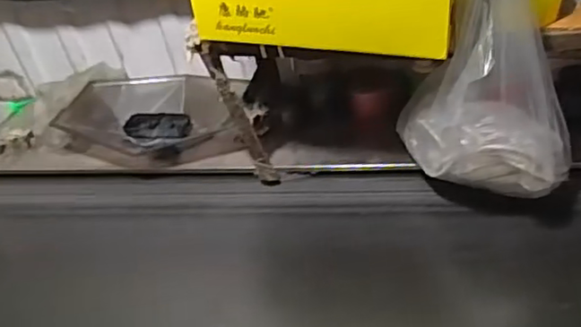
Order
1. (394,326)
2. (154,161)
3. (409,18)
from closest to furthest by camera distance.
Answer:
(409,18) < (394,326) < (154,161)

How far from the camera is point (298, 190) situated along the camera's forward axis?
1023mm

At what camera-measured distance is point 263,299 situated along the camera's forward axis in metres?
0.843

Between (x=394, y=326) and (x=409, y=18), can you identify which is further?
(x=394, y=326)

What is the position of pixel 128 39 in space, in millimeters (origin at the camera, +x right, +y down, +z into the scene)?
(-296, -235, 1201)

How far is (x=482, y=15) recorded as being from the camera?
0.714 metres

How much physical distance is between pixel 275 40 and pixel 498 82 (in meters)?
0.292

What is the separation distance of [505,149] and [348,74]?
1.214 feet

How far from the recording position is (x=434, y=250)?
2.868ft

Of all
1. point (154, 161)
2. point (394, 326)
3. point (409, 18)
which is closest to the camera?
point (409, 18)

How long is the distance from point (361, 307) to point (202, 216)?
0.306m

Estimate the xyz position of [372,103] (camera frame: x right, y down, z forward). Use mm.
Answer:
(152, -109, 1076)

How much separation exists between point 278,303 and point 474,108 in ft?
1.226

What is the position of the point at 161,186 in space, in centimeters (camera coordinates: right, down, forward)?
(-20.9, 3.9, 107.1)

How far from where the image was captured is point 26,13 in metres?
1.206

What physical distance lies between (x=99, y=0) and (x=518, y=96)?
796 mm

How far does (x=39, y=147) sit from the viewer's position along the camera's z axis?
1.189 m

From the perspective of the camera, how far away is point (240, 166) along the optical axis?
1077 millimetres

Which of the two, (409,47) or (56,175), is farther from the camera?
(56,175)

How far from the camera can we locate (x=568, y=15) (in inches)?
30.95

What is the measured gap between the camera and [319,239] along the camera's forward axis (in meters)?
0.897

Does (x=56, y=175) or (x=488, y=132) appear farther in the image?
(x=56, y=175)

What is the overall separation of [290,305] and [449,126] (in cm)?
32.7
